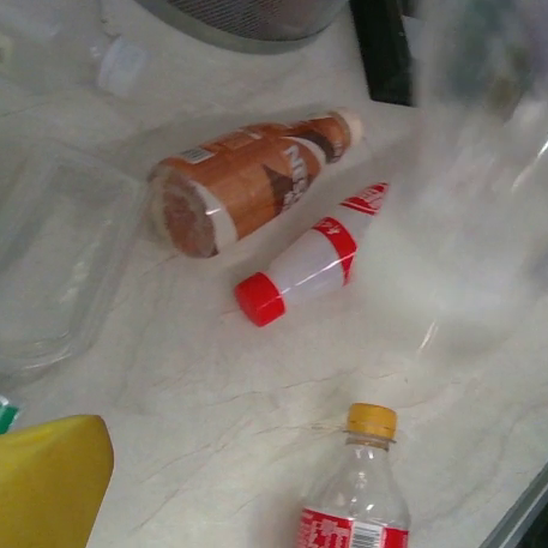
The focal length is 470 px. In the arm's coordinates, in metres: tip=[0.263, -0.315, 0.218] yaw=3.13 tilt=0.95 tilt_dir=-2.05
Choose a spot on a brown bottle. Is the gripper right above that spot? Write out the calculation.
Brown bottle: pixel (248, 184)
Spot straight below the gripper: (147, 441)
Offset right in the picture ~ 0.021 m
Offset up in the picture ~ 0.128 m
Picture right, in the arm's axes = (cos(yaw), sin(yaw)) = (cos(3.13), sin(3.13)) = (-1.000, 0.012)
Picture up, in the arm's axes = (-sin(yaw), cos(yaw)) = (-0.012, -1.000)
Move = offset right * picture right + offset up * picture up = 0.021 * (-1.000, 0.012) + 0.128 * (-0.012, -1.000) = (-0.023, -0.128) m
Target = tip + move = (0.263, -0.315) + (-0.023, -0.128) = (0.240, -0.443) m
Length of the move = sqrt((-0.023)**2 + (-0.128)**2) = 0.130 m
Lined up (within 0.02 m)? 0.130 >= 0.02, so no
